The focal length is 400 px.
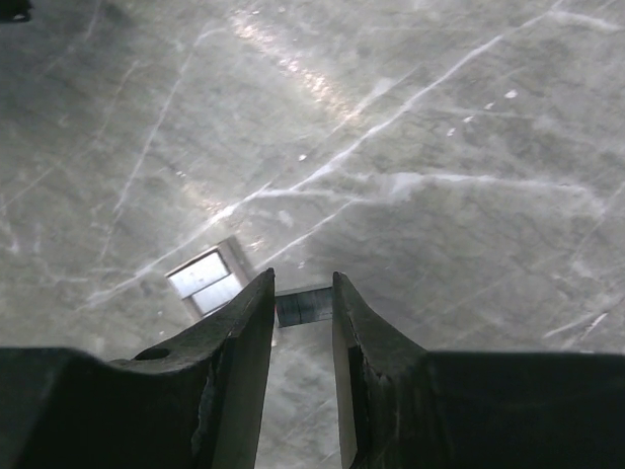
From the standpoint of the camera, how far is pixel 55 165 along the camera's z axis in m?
0.19

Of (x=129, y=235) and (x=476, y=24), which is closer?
(x=476, y=24)

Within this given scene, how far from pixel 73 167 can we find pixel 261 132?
9.4 centimetres

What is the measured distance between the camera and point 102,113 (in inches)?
7.35

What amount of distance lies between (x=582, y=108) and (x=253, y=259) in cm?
16.2

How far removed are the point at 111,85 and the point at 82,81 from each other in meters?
0.01

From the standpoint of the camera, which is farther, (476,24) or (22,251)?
(22,251)

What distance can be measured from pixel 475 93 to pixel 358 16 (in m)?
0.06

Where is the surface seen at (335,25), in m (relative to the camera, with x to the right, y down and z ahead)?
(0.010, -0.091, 0.172)

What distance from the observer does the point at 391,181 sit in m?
0.18

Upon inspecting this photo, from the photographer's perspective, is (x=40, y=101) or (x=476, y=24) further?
(x=40, y=101)

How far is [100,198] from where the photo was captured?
193mm

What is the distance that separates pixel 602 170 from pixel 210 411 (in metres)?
0.19

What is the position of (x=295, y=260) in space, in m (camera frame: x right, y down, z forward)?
(-0.008, 0.013, 0.191)

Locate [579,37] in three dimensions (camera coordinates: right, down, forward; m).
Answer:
(0.113, -0.083, 0.166)

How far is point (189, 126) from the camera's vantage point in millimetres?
184

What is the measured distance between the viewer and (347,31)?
17.2cm

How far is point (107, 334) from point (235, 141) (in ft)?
0.39

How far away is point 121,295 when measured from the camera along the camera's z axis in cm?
20.1

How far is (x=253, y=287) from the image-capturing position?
125 millimetres

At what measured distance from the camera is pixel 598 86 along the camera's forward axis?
6.62 inches
